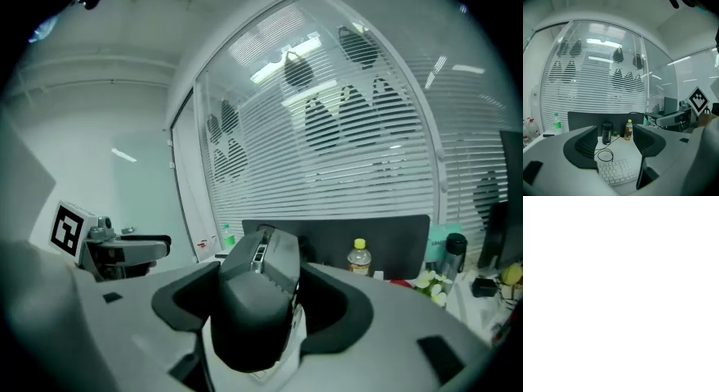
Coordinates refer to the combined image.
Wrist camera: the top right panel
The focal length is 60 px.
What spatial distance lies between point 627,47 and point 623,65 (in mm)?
339

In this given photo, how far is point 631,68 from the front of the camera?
695 millimetres

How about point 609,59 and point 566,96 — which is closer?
point 566,96

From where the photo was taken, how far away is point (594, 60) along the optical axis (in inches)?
20.44

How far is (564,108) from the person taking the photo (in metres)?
0.388

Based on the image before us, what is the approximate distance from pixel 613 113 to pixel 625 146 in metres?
0.302

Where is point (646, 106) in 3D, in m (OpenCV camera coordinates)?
(0.330, 0.109, 0.713)

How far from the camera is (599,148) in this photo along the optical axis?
0.333 metres

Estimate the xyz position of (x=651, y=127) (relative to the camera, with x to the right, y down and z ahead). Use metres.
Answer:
(0.042, 0.041, 0.072)

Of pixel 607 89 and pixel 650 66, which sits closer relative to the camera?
pixel 607 89

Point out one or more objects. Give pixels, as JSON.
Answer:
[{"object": "looped black cable", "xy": [605, 154]}, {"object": "keyboard", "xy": [616, 172]}]

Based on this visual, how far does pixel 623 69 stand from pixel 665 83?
89.0cm

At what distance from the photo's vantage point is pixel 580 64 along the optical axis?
0.460 m

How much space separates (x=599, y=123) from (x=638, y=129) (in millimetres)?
480

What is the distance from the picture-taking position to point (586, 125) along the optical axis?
420 mm

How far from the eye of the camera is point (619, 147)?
37.8cm

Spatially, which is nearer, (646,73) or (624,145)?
(624,145)

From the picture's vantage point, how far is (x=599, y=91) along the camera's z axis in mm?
538
